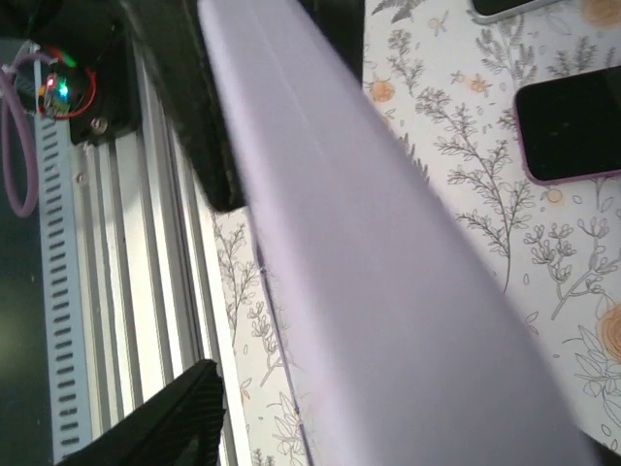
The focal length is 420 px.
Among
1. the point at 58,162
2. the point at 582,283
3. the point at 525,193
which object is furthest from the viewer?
the point at 58,162

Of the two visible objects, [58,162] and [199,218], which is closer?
[199,218]

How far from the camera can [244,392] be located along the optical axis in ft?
1.010

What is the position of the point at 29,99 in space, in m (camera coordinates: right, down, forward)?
(-0.282, -0.135, 0.438)

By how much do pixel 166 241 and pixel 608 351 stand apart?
328 mm

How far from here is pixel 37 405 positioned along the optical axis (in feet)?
1.189

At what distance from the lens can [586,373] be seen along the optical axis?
23.8 cm

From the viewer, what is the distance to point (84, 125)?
0.389m

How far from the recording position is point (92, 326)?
360 millimetres

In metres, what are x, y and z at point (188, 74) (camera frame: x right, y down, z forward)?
(-0.015, -0.020, 0.053)

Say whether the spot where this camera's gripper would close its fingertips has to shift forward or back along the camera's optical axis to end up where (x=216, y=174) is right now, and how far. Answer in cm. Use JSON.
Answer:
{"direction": "back", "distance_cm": 3.6}

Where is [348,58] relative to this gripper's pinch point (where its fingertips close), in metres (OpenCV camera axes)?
(-0.003, -0.058, -0.039)

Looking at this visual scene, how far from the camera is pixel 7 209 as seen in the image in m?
0.416

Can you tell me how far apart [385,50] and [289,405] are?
0.275 metres

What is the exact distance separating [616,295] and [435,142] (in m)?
0.152

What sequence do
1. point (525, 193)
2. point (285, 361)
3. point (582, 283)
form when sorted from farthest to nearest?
point (285, 361) → point (525, 193) → point (582, 283)

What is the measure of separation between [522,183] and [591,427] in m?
0.155

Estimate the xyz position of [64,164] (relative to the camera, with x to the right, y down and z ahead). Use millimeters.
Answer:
(-229, -64, 404)

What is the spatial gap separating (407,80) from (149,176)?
23.1cm

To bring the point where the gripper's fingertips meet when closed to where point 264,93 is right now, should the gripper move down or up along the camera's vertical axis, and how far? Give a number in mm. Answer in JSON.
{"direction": "up", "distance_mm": 49}

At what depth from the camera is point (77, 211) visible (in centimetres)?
38.7

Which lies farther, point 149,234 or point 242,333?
point 149,234

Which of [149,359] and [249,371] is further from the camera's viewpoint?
[149,359]

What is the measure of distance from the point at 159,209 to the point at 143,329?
3.94 inches

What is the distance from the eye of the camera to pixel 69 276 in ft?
1.239

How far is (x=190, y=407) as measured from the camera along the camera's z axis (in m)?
0.085

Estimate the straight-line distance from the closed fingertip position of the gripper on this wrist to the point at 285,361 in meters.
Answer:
0.217
